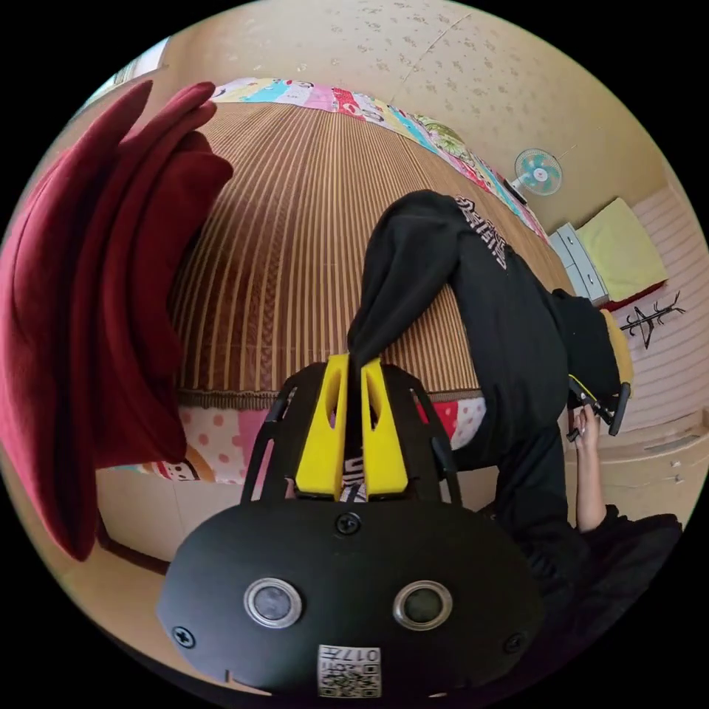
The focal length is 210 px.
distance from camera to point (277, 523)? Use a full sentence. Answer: From where the picture was taken, point (277, 523) is about 4.4 centimeters away.
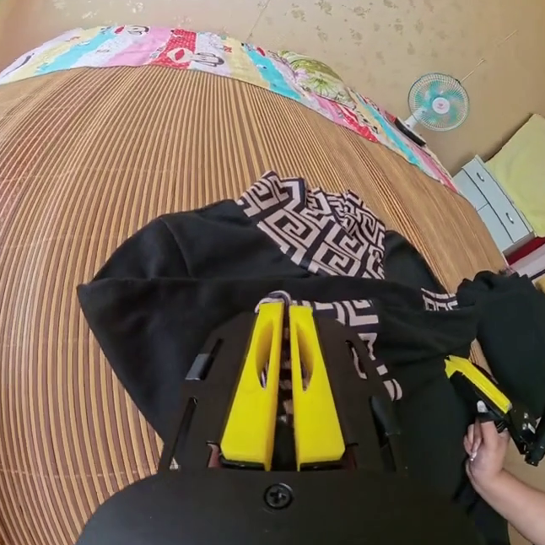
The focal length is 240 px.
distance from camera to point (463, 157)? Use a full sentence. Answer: From where the picture was taken, point (463, 157) is about 187.3 centimeters away.
